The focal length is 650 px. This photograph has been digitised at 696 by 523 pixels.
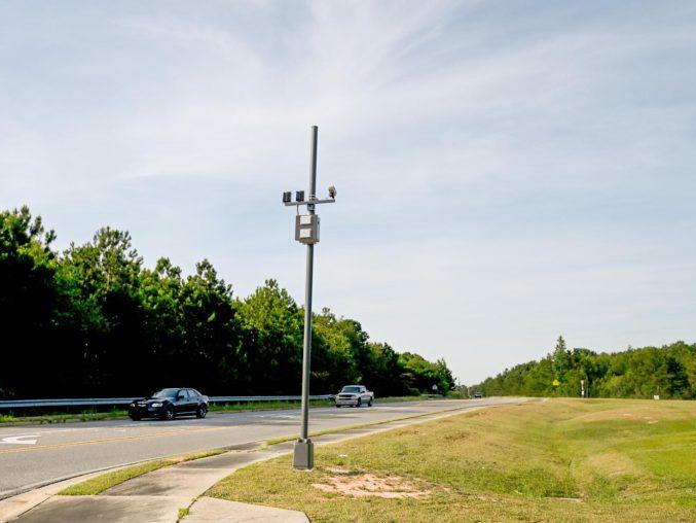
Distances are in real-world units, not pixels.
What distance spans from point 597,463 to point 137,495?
15.5 metres

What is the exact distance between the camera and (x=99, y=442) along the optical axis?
18.0 m

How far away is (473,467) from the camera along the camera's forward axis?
1574cm

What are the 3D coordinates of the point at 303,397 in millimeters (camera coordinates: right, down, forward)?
(-798, 2458, 11687)

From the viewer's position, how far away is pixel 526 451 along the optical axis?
22.7 meters

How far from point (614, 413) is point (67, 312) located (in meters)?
36.7

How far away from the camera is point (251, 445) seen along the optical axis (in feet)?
58.3

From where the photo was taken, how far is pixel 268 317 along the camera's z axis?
66073 mm

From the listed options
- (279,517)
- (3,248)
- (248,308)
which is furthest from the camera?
(248,308)

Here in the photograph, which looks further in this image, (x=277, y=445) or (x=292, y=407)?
(x=292, y=407)

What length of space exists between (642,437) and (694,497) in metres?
16.7

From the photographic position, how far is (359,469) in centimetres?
1244

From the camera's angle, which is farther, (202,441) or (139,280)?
(139,280)

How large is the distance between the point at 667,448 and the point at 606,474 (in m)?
6.12

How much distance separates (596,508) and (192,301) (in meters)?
43.3

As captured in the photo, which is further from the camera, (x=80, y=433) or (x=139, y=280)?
(x=139, y=280)

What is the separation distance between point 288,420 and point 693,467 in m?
17.9

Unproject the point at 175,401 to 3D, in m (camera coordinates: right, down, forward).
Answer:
(-7.90, 6.37, 29.68)

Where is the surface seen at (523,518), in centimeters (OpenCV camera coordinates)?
(254, 370, 932)

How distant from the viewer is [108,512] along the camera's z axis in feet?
27.3

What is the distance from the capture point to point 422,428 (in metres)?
25.4

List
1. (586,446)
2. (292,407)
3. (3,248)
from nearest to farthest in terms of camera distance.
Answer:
(586,446) < (3,248) < (292,407)

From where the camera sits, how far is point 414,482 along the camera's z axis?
11857mm
